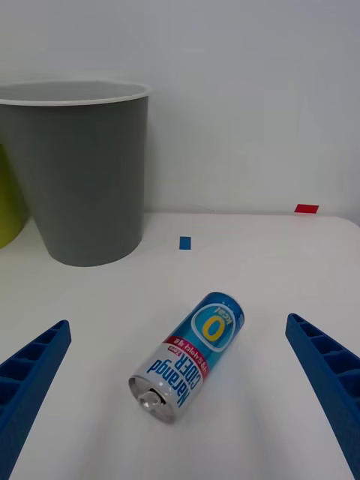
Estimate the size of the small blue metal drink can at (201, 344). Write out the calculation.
True size ≈ 13.8 cm
Endpoints: (144, 409), (238, 304)
Size in pixels = √((238 − 144)² + (409 − 304)²) = 141 px
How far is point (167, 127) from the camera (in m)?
0.498
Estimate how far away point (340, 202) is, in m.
0.574
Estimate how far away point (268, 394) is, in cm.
28.3
